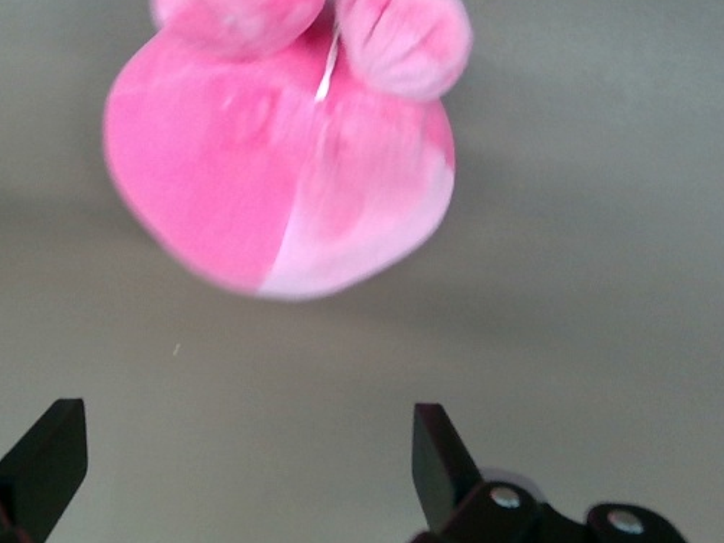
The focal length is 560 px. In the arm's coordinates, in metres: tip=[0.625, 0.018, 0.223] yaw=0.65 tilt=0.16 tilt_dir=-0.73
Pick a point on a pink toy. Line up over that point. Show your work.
Pink toy: at (280, 147)
Where the gripper would land: (260, 280)
Offset right in the image ≈ 0.010 m
Offset up in the image ≈ 0.066 m
Image right, in the arm's axes = (cos(yaw), sin(yaw)) = (cos(0.65), sin(0.65)) = (0.796, 0.605)
Image up, in the arm's axes = (-sin(yaw), cos(yaw)) = (-0.605, 0.796)
Move = offset right × image right + offset up × image up = 0.010 × (0.796, 0.605) + 0.066 × (-0.605, 0.796) = (-0.032, 0.059) m
Target = tip + move = (0.625, 0.018) + (-0.032, 0.059) = (0.593, 0.077) m
Distance to move = √((-0.032)² + 0.059²) = 0.067 m
Lined up to begin with (within 0.02 m)? 0.067 ≥ 0.02, so no
